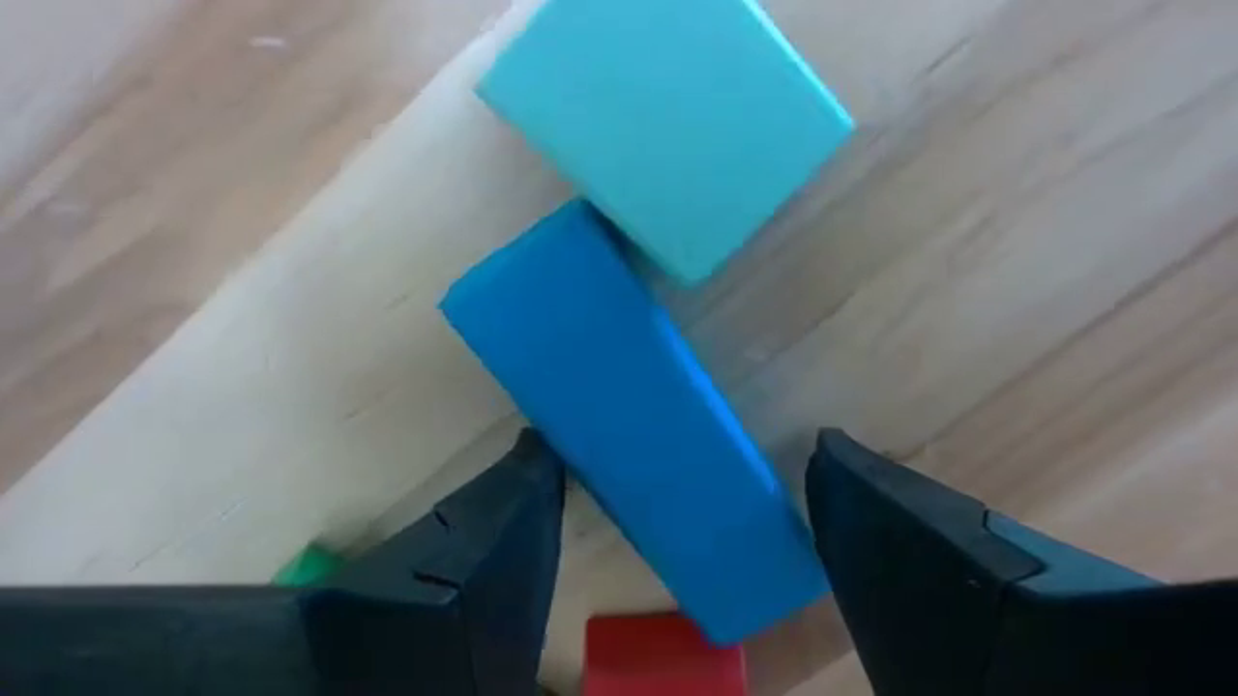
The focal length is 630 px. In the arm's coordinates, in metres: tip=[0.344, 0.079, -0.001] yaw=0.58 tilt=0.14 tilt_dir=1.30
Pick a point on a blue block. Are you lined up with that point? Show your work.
Blue block: pixel (556, 318)
Where the gripper would land: (683, 463)
Offset right in the image ≈ -0.021 m
Offset up in the image ≈ 0.030 m
Image right, in the arm's axes = (cos(yaw), sin(yaw)) = (cos(0.58), sin(0.58)) = (0.836, 0.548)
Image up, in the arm's axes = (-sin(yaw), cos(yaw)) = (-0.548, 0.836)
Move = offset right × image right + offset up × image up = -0.021 × (0.836, 0.548) + 0.030 × (-0.548, 0.836) = (-0.034, 0.014) m
Target = tip + move = (0.344, 0.079) + (-0.034, 0.014) = (0.310, 0.093) m
Distance to move = √((-0.034)² + 0.014²) = 0.037 m
Lined up (within 0.02 m)? 0.037 ≥ 0.02, so no
